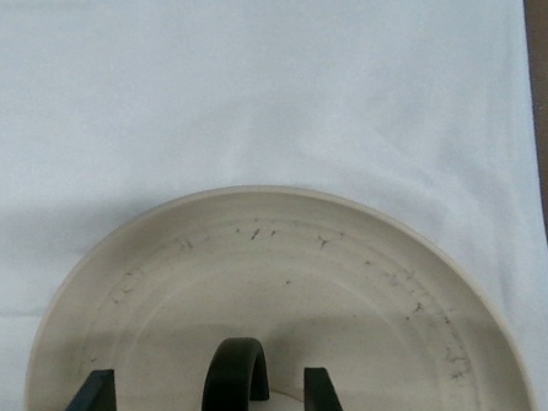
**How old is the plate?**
I can't tell the plate's age from a photo.

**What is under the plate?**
A white cloth

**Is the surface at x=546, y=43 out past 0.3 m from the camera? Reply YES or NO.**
NO

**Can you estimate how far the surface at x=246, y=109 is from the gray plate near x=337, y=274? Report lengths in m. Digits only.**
0.085

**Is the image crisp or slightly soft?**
Slightly soft

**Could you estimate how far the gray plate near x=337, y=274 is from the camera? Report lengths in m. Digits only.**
0.214

